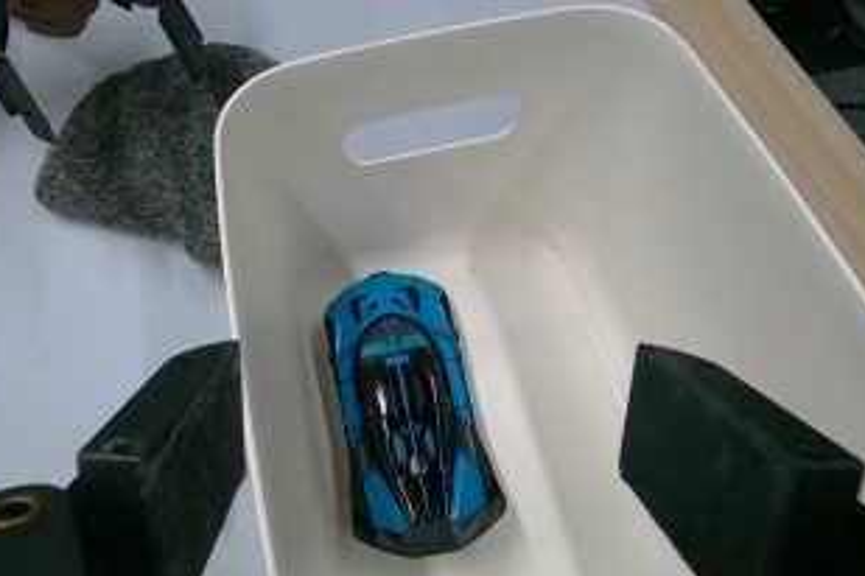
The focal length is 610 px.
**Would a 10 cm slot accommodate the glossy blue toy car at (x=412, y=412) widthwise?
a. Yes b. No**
a. Yes

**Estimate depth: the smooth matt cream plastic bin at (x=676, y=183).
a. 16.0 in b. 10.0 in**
b. 10.0 in

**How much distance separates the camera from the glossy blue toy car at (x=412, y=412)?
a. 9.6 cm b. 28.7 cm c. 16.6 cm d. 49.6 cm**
b. 28.7 cm

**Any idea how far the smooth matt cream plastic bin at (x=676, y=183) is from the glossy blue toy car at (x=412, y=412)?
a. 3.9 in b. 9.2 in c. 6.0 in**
c. 6.0 in

